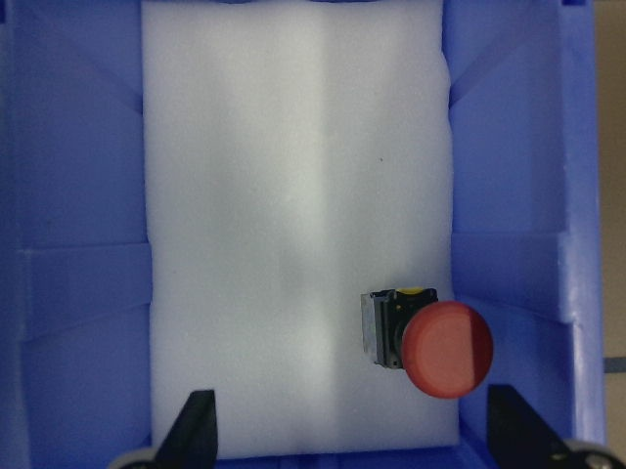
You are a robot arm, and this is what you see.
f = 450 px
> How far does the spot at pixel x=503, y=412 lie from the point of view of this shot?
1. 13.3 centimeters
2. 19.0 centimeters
1.
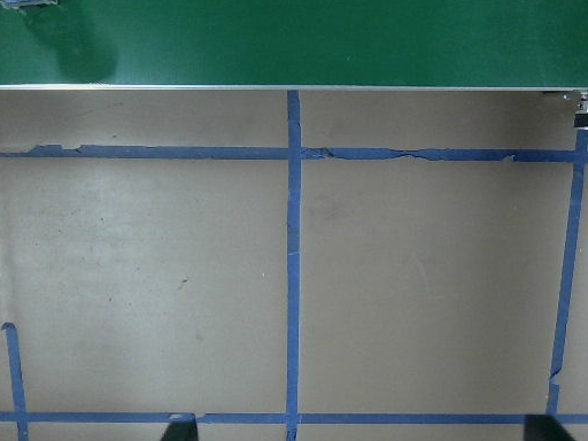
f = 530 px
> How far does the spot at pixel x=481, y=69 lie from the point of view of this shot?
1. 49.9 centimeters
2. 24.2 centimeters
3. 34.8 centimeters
3.
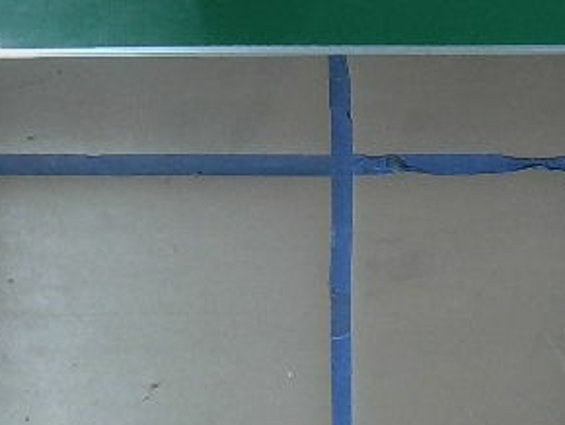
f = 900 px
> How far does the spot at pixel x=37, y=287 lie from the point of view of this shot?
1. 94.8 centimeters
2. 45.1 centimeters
2.
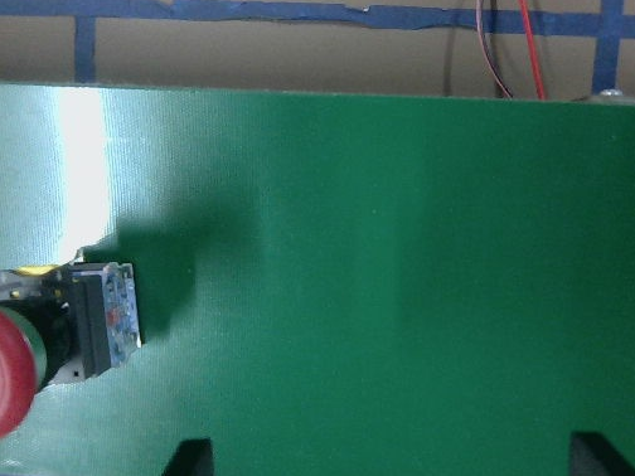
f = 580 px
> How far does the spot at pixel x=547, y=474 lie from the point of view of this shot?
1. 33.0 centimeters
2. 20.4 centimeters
2.
